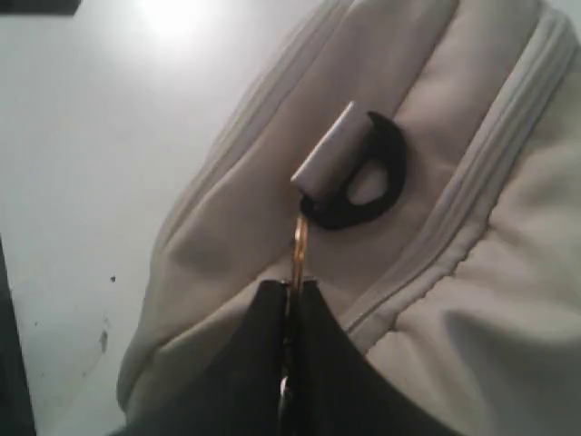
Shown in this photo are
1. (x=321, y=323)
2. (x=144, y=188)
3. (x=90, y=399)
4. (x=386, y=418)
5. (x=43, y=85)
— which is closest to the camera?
(x=386, y=418)

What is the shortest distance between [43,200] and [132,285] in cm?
14.7

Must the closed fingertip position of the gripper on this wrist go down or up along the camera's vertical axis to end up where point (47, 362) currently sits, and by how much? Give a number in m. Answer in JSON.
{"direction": "down", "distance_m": 0.092}

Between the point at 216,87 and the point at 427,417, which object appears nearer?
the point at 427,417

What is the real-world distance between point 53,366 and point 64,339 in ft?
0.066

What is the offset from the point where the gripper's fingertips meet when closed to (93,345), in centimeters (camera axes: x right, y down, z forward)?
(-14.6, 7.8, 21.6)

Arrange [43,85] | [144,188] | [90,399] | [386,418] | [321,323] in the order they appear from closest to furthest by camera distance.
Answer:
1. [386,418]
2. [321,323]
3. [90,399]
4. [144,188]
5. [43,85]

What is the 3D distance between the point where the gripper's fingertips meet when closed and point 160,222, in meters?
0.272

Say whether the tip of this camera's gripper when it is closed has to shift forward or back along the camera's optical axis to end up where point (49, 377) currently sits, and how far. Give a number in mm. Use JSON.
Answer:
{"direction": "forward", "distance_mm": 215}

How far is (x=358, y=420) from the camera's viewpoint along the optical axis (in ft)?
0.206

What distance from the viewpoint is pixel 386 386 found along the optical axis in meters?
0.075

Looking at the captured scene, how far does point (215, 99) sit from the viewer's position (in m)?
0.416

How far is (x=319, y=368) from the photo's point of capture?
78mm

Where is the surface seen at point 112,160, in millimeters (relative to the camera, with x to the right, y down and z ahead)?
(-166, -35, 420)

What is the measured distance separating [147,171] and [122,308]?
12.2cm

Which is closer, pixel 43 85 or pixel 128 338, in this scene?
pixel 128 338

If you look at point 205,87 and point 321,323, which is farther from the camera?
point 205,87

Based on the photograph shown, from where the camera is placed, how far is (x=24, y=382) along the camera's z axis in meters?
0.334

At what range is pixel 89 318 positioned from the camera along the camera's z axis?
1.140 feet

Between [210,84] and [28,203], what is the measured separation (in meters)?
0.205

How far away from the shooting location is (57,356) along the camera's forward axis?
1.117 ft

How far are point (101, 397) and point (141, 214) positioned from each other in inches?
5.52

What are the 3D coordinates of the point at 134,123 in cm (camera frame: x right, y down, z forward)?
(-15.0, -7.2, 43.4)

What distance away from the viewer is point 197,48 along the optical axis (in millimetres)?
457

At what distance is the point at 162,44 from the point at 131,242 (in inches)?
8.95

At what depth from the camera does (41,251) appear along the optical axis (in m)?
0.394

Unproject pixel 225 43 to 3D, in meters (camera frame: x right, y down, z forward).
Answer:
(-0.064, -0.154, 0.448)
